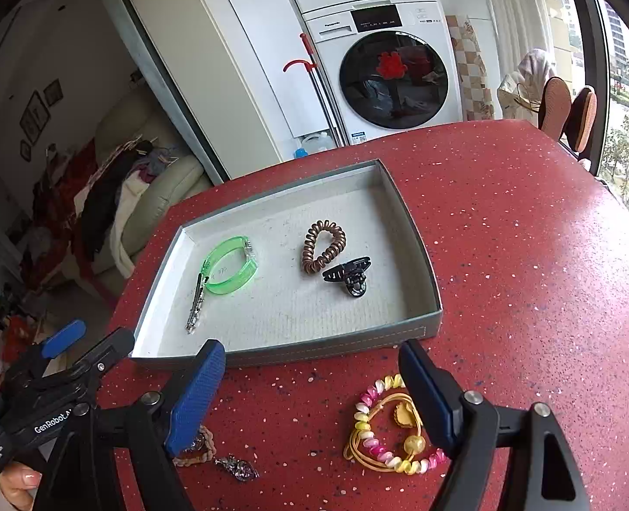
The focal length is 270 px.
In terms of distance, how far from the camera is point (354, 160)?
0.384m

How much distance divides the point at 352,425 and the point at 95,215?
123.4cm

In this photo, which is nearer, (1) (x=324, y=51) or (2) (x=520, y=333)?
(2) (x=520, y=333)

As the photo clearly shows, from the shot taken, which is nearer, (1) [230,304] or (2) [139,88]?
(1) [230,304]

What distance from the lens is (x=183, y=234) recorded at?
1.162ft

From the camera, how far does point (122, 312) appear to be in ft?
1.100

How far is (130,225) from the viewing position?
0.879m

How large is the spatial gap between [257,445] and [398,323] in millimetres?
135

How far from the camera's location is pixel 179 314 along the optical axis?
277 mm

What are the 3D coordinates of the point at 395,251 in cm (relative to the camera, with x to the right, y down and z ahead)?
(7.4, -0.5, 23.7)

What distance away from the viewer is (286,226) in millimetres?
315

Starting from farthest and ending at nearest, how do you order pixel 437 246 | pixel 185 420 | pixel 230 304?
pixel 230 304 → pixel 437 246 → pixel 185 420

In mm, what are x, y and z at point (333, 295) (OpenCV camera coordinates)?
(16, 34, 227)

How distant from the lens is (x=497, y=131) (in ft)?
1.085

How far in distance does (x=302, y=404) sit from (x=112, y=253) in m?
1.113

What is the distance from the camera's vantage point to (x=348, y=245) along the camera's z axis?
0.261 meters

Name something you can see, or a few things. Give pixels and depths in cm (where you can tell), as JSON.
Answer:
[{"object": "brown spiral hair tie", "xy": [323, 246]}, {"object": "silver spiked hair clip", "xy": [196, 302], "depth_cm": 26.0}, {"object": "silver pendant", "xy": [241, 470], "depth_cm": 14.1}, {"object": "green bangle", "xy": [231, 265]}, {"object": "grey shallow box", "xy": [422, 255], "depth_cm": 19.0}]

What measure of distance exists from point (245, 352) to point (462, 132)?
1.425 feet
